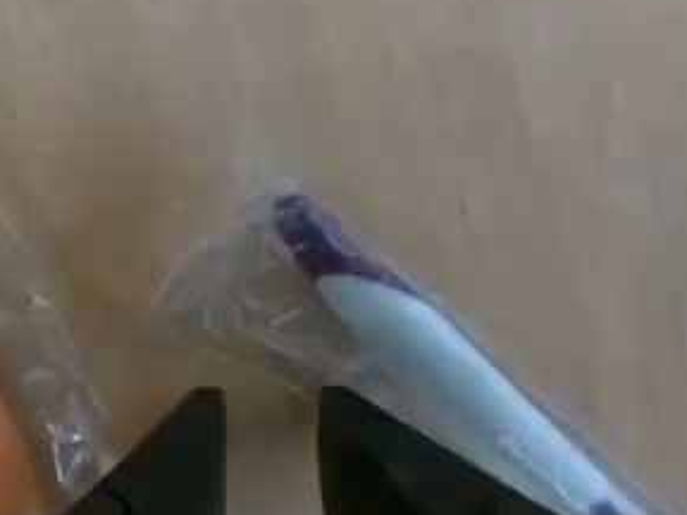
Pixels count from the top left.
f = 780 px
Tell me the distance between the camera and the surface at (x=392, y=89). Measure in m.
0.114
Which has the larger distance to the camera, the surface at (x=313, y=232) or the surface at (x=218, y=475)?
surface at (x=313, y=232)
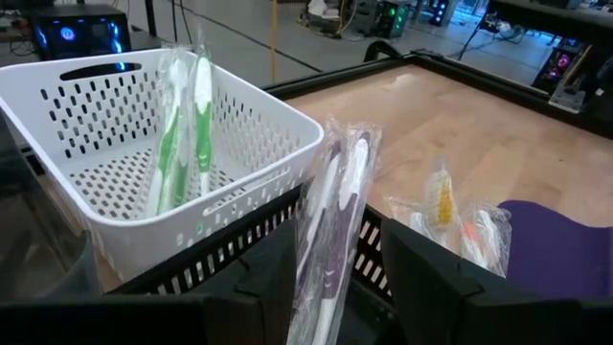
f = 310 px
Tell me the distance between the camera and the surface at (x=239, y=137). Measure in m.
0.277
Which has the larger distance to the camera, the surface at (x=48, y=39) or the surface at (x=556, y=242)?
surface at (x=48, y=39)
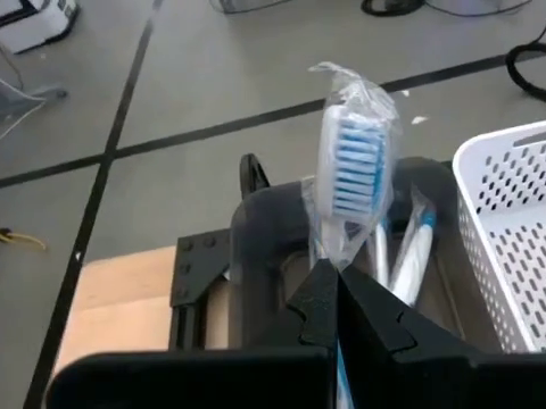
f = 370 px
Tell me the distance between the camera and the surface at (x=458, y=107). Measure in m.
1.348
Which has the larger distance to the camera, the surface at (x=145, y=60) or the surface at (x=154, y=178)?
surface at (x=145, y=60)
